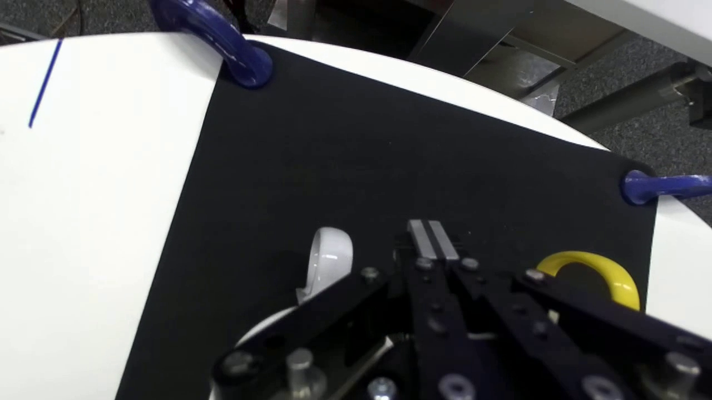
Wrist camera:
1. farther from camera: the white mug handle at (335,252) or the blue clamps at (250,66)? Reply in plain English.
When the white mug handle at (335,252) and the blue clamps at (250,66) are compared by camera distance, the farther is the blue clamps.
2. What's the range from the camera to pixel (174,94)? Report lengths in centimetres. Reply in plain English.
Pixel (174,94) has a depth from the camera of 26.7 cm.
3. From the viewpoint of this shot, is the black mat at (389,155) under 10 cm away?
No
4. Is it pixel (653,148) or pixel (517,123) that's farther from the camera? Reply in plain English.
When pixel (653,148) and pixel (517,123) are compared by camera distance, the farther is pixel (653,148).
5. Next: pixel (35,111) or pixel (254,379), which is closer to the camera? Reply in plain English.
Measured from the camera, the closer of pixel (35,111) and pixel (254,379) is pixel (254,379).
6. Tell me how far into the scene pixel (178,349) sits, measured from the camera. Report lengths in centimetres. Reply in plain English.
Looking through the camera, pixel (178,349) is about 24.6 cm away.
